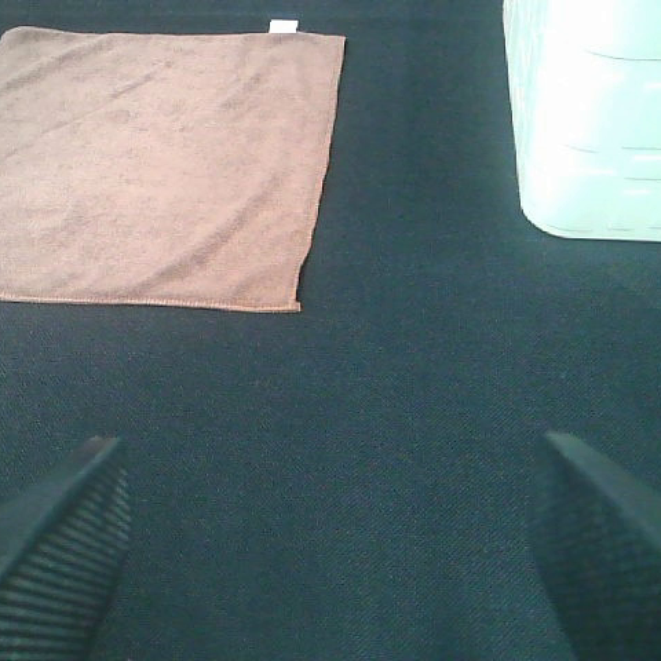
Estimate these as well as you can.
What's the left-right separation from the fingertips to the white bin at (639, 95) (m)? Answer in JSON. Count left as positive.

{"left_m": -0.174}

